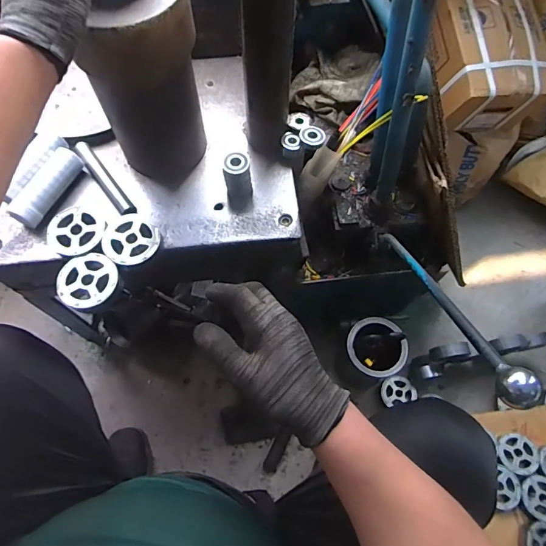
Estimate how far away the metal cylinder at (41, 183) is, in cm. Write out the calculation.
Edges: (75, 153), (18, 221)
Real size ~ 13.0 cm
Size in pixels = sqrt((75 - 18)**2 + (221 - 153)**2) = 89 px
Focal length ~ 410 px
Depth = focal length * real size / size in pixels = 410 * 13.0 / 89 = 59.9 cm
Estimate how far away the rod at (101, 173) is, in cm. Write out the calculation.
Edges: (76, 143), (129, 213)
Real size ~ 13.2 cm
Size in pixels = sqrt((129 - 76)**2 + (213 - 143)**2) = 88 px
Depth = focal length * real size / size in pixels = 410 * 13.2 / 88 = 61.5 cm
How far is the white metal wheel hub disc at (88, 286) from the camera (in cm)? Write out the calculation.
Edges: (55, 283), (120, 283)
Real size ~ 8.7 cm
Size in pixels = 120 - 55 = 65 px
Depth = focal length * real size / size in pixels = 410 * 8.7 / 65 = 54.9 cm
